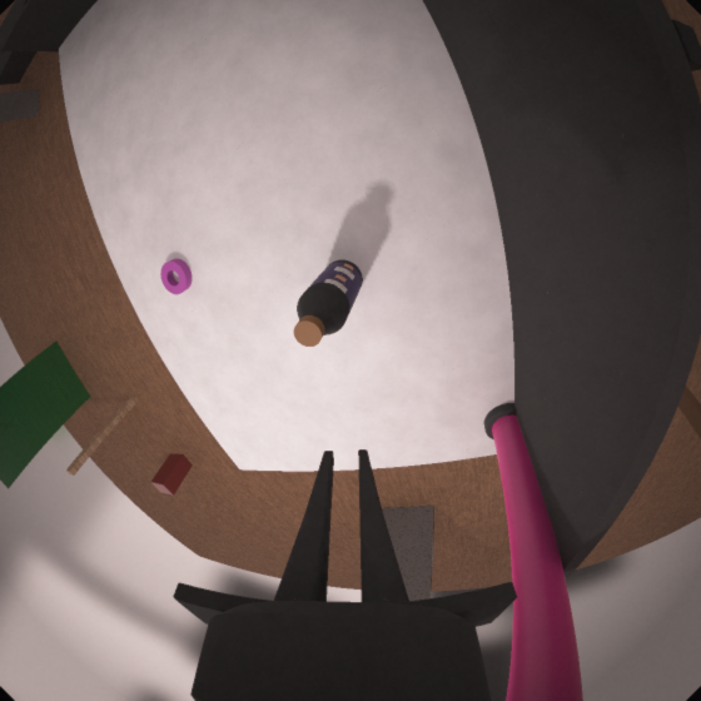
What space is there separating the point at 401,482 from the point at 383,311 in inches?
61.15

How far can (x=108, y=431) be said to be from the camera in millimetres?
1550

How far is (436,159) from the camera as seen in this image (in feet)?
1.096

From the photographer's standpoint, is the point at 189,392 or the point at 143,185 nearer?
the point at 143,185

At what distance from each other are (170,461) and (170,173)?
237.3 cm

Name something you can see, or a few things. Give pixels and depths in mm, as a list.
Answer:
- bottle (327, 302): 323 mm

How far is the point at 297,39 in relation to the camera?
0.849ft

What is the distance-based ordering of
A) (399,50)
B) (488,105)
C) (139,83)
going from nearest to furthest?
(488,105)
(399,50)
(139,83)

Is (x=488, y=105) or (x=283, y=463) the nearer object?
(x=488, y=105)

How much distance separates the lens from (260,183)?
0.390 meters

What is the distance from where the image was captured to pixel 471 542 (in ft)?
6.859

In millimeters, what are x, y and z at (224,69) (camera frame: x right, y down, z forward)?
(-193, -431, 290)

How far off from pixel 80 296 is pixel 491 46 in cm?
235.2

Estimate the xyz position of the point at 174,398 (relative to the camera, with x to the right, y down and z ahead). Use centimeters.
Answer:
(-115.1, 31.5, 172.9)

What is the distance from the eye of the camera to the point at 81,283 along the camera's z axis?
1.389m

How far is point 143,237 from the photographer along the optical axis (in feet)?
1.530

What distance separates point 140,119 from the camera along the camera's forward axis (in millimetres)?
338

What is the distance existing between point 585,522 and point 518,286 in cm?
29.5
